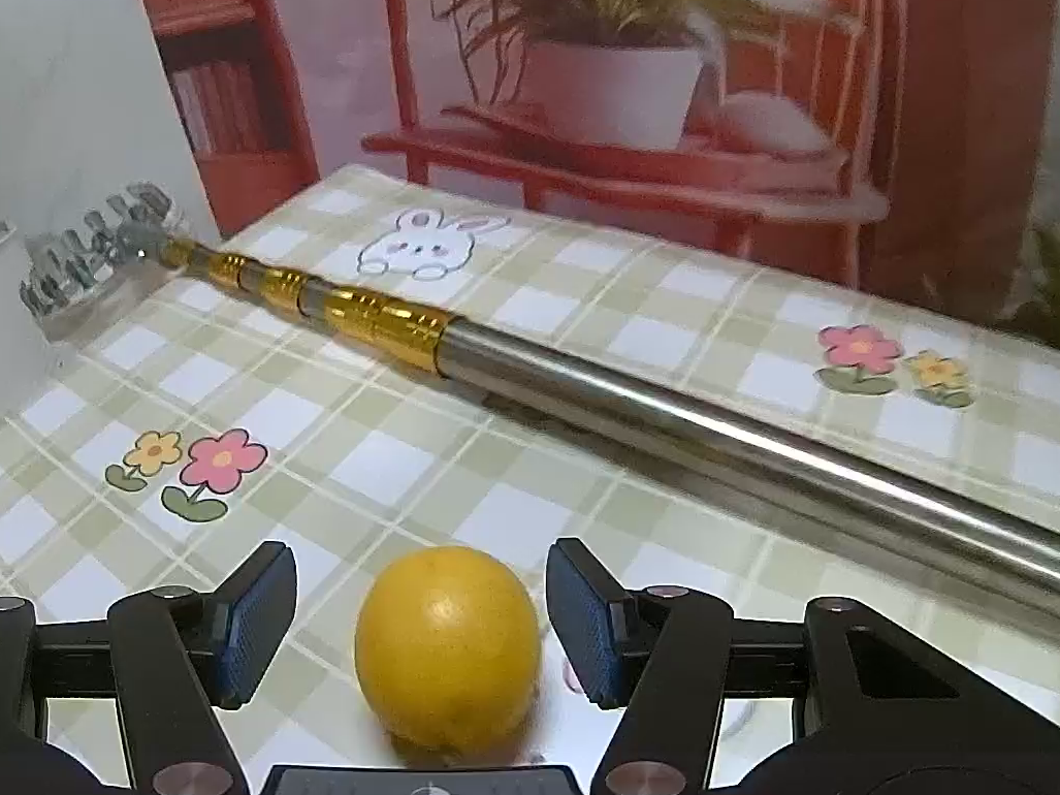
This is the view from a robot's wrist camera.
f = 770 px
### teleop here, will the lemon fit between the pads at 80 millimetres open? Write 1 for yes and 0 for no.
1

